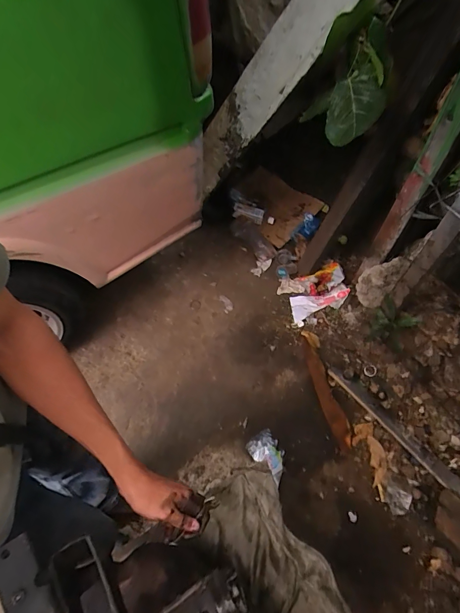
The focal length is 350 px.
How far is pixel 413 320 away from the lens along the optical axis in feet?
3.54

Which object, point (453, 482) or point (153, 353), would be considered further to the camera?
point (153, 353)

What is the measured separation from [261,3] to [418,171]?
3.692 feet

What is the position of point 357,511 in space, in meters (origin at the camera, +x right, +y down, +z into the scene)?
(0.396, 0.635, 1.087)

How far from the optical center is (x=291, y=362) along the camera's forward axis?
1302 millimetres

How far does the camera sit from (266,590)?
558mm

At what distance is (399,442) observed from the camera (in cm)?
113.8

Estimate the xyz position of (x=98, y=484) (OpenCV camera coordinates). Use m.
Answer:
(-0.355, 0.480, 0.947)

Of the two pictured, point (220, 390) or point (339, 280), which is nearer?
point (220, 390)

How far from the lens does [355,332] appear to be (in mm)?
1315

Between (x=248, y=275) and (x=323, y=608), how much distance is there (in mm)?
1173

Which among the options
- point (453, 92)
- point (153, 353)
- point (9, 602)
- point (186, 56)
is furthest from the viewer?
point (153, 353)

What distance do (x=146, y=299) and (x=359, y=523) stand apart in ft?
3.57

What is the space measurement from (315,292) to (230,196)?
615mm

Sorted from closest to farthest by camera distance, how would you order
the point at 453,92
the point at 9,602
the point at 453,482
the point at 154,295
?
1. the point at 9,602
2. the point at 453,92
3. the point at 453,482
4. the point at 154,295

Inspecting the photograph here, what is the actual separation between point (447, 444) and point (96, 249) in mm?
1262

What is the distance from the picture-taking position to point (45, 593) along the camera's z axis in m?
0.39

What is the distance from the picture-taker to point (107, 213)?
1.01 m

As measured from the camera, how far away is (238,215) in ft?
5.31

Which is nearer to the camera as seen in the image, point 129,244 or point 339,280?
point 129,244

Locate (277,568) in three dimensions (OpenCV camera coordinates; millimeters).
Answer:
(79, 433, 578)

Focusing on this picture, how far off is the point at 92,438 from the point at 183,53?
2.700ft

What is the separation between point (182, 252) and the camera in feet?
5.17
